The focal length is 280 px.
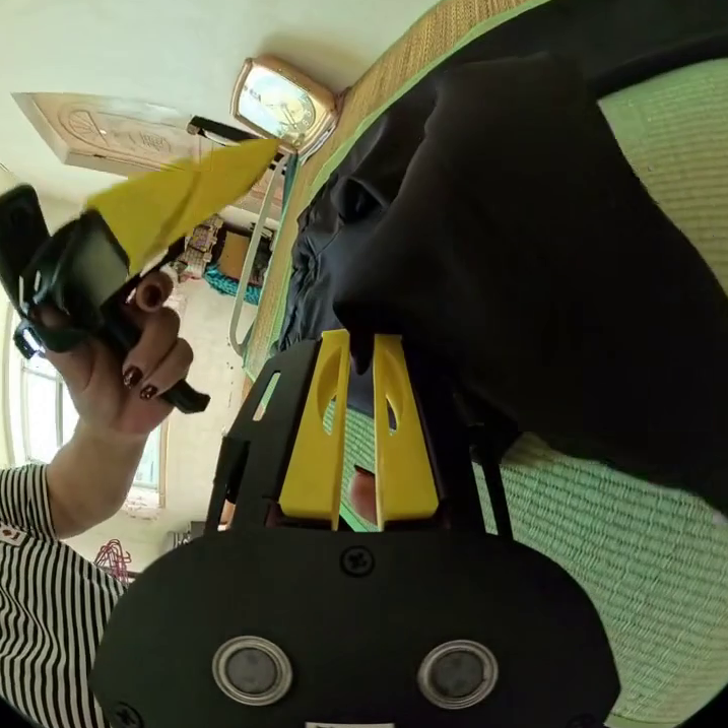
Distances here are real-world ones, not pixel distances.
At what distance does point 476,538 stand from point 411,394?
0.05m

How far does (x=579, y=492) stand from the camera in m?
0.12

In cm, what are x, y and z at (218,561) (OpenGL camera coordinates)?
(-2.8, -3.9, -4.4)

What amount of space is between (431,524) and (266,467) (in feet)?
0.14

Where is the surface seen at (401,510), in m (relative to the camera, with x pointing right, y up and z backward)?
(0.009, -0.035, -0.063)

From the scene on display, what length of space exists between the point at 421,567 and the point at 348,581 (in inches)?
0.54

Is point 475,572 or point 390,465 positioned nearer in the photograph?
point 475,572

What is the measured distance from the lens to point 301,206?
74.2cm

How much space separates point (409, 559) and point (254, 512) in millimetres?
36

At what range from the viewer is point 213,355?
9.221 ft

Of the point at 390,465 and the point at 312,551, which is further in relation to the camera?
the point at 390,465

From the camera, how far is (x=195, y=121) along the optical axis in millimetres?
766

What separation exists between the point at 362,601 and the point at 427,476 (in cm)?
3.5

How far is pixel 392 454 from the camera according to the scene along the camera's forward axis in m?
0.07

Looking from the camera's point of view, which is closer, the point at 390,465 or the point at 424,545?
the point at 424,545

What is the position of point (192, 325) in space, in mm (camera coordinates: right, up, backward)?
(-1788, 380, -2631)

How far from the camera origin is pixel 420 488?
2.62 inches

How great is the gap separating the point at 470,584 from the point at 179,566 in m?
0.06

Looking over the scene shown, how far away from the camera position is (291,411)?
0.08m

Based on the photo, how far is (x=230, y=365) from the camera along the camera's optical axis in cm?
292.9

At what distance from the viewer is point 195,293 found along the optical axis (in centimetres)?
259.4
